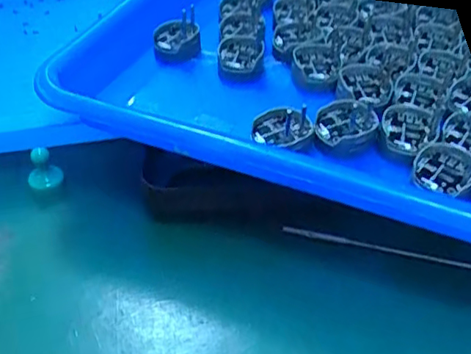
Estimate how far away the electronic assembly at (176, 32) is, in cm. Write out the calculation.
Edge pixels: (183, 8), (182, 61)
Real size ≈ 3.0 cm
Apparent size = √((183 - 182)² + (61 - 8)²) = 53 px
Focal length ≈ 580 px
Depth = focal length · real size / apparent size = 580 · 3.0 / 53 = 32.8 cm
